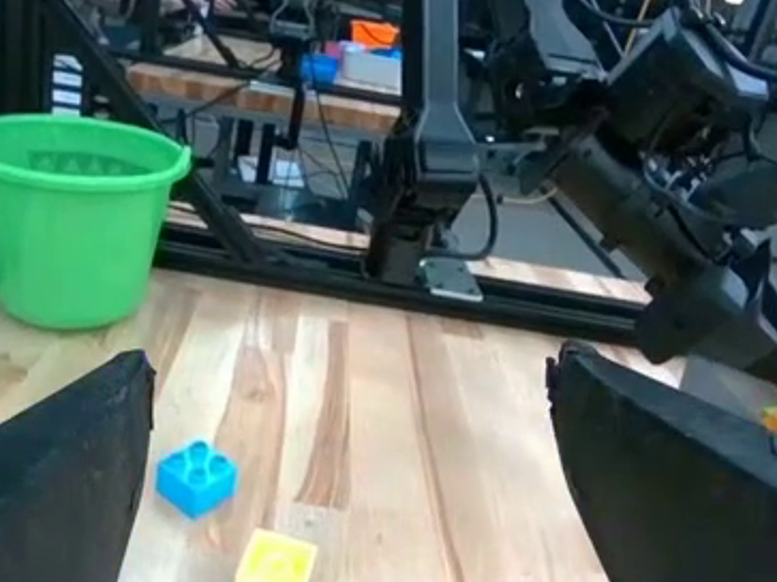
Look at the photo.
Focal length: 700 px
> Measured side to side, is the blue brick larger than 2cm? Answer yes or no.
Yes
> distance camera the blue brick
37.5cm
